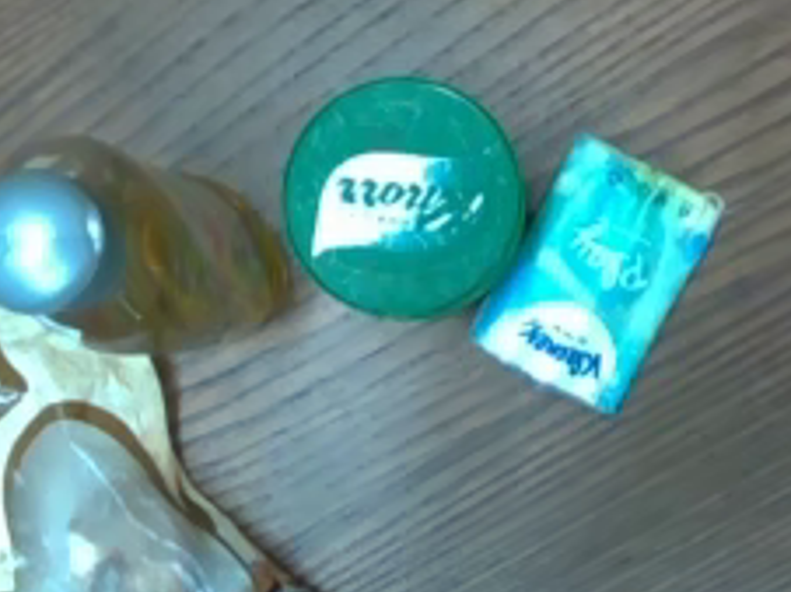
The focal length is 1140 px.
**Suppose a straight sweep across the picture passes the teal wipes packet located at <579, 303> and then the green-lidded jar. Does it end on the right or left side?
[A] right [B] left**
B

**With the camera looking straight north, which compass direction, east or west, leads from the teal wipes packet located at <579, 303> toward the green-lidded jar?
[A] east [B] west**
B

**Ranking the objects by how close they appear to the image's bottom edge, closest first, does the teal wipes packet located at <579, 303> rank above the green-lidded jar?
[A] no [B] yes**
B

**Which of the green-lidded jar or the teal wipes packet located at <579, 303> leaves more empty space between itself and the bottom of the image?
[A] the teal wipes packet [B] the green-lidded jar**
B

